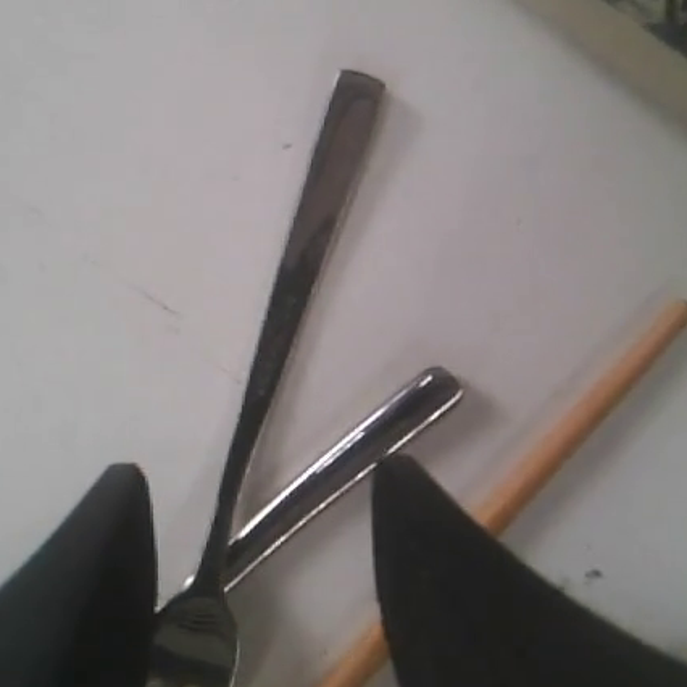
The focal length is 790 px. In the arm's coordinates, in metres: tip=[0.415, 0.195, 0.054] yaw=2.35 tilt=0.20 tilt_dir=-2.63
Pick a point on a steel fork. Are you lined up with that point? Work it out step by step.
Steel fork: at (289, 289)
Where the gripper would land: (232, 465)
Gap right in the image ≈ 0.011 m
Gap up in the image ≈ 0.037 m
Image right, in the arm's axes = (cos(yaw), sin(yaw)) = (cos(2.35), sin(2.35)) = (-0.703, 0.711)
Image up, in the arm's axes = (-sin(yaw), cos(yaw)) = (-0.711, -0.703)
Move = gap right * image right + gap up * image up = 0.011 * (-0.703, 0.711) + 0.037 * (-0.711, -0.703) = (-0.034, -0.018) m
New position = tip + move = (0.415, 0.195) + (-0.034, -0.018) = (0.381, 0.177) m
Length of the move = sqrt((-0.034)^2 + (-0.018)^2) = 0.038 m
Lined up (within 0.02 m)? 0.038 >= 0.02, so no
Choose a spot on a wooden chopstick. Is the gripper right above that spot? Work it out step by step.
Wooden chopstick: at (555, 460)
Where the gripper would land: (232, 465)
Gap right in the image ≈ 0.070 m
Gap up in the image ≈ 0.001 m
Image right, in the arm's axes = (cos(yaw), sin(yaw)) = (cos(2.35), sin(2.35)) = (-0.703, 0.711)
Image up, in the arm's axes = (-sin(yaw), cos(yaw)) = (-0.711, -0.703)
Move = gap right * image right + gap up * image up = 0.070 * (-0.703, 0.711) + 0.001 * (-0.711, -0.703) = (-0.050, 0.049) m
New position = tip + move = (0.415, 0.195) + (-0.050, 0.049) = (0.365, 0.244) m
Length of the move = sqrt((-0.050)^2 + 0.049^2) = 0.070 m
Lined up (within 0.02 m)? 0.070 >= 0.02, so no
